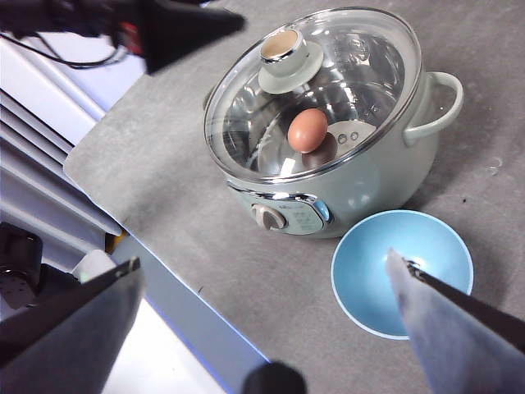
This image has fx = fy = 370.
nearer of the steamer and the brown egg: the steamer
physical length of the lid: 234 mm
